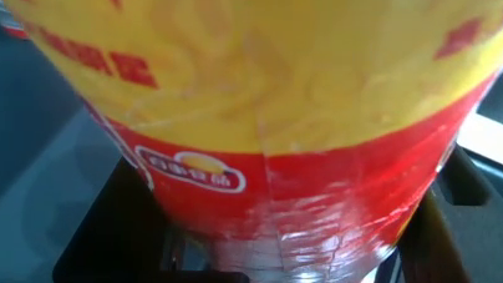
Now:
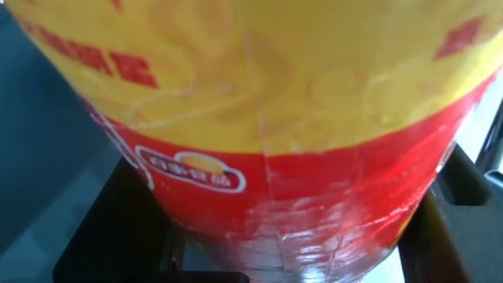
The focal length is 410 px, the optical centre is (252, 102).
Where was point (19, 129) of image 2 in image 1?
out of view
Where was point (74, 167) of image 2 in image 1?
[2, 185]
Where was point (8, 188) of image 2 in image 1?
out of view
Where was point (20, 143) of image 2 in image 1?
out of view
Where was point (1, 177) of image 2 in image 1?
out of view
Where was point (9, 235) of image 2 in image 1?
out of view
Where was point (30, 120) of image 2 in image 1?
out of view
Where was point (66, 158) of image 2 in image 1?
out of view
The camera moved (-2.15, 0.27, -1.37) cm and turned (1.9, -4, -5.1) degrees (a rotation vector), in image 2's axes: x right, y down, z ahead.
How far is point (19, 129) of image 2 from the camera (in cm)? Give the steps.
Match in image 1: out of view, so can't triangulate
Depth ≈ 28.8 cm
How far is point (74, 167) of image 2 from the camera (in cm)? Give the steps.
Match in image 1: (2, 185)
Lens distortion: small
Without the rotation = (2, 185) rotated by (-1.9, 4, 5.1) degrees = (32, 175)
Parallax in x = 32 − 74 = -42 px
Pixels from centre = 32 − 252 = -220 px
Depth = (focal length × move right − pixels from centre × move ahead) ÷ parallax = (410 × (-2.15) − (-220) × (-1.37)) ÷ (-42) = (-881.5 − 301.4) ÷ (-42) = -1182.9 ÷ (-42) = 28.2 cm
